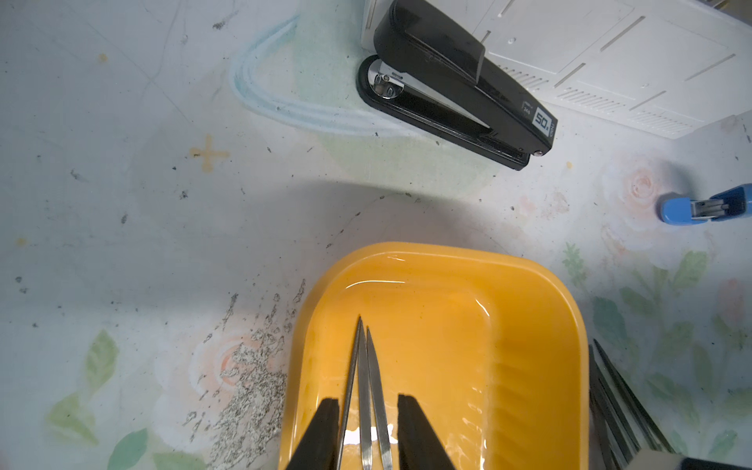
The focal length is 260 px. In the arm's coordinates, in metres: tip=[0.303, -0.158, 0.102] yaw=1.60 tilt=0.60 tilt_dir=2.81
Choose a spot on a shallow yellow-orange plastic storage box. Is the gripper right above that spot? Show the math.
Shallow yellow-orange plastic storage box: pixel (474, 319)
Going straight down, the gripper lands at: (337, 340)
Error right in the picture ~ 0.105 m
Error up in the picture ~ 0.011 m
Picture right, in the arm's axes = (cos(yaw), sin(yaw)) = (cos(1.60), sin(1.60)) = (-0.029, 1.000)
Picture up, in the arm's axes = (-sin(yaw), cos(yaw)) = (-1.000, -0.029)
Move = error right * picture right + error up * picture up = 0.105 * (-0.029, 1.000) + 0.011 * (-1.000, -0.029) = (-0.014, 0.105) m
Goal = tip + move = (0.303, -0.158) + (-0.014, 0.105) = (0.289, -0.053) m
Distance to move = sqrt((-0.014)**2 + 0.105**2) = 0.106 m
Lined up (within 0.02 m)? 0.106 >= 0.02, so no
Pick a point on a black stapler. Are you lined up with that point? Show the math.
Black stapler: pixel (429, 80)
Going straight down, the gripper lands at: (337, 340)
Error right in the picture ~ 0.052 m
Error up in the picture ~ 0.157 m
Picture right, in the arm's axes = (cos(yaw), sin(yaw)) = (cos(1.60), sin(1.60)) = (-0.029, 1.000)
Picture up, in the arm's axes = (-sin(yaw), cos(yaw)) = (-1.000, -0.029)
Move = error right * picture right + error up * picture up = 0.052 * (-0.029, 1.000) + 0.157 * (-1.000, -0.029) = (-0.159, 0.047) m
Goal = tip + move = (0.303, -0.158) + (-0.159, 0.047) = (0.144, -0.111) m
Distance to move = sqrt((-0.159)**2 + 0.047**2) = 0.166 m
Lined up (within 0.02 m)? 0.166 >= 0.02, so no
